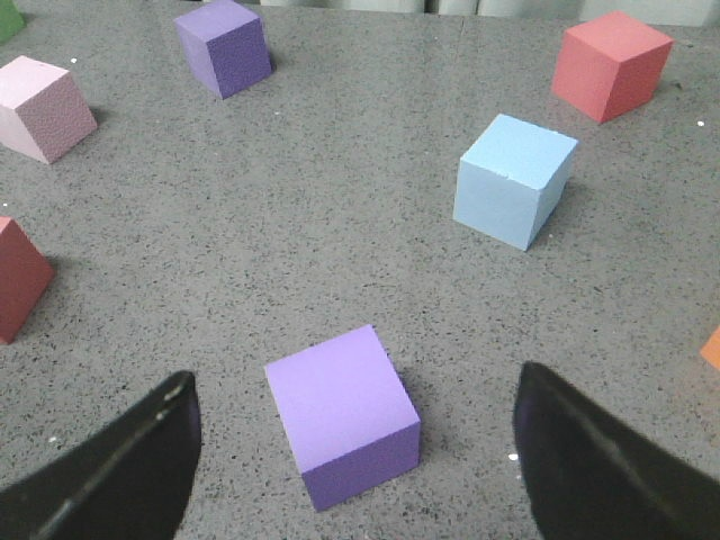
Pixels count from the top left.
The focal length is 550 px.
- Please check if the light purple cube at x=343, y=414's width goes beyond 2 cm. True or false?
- True
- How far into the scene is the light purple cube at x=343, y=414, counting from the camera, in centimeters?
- The depth is 26.7 cm.
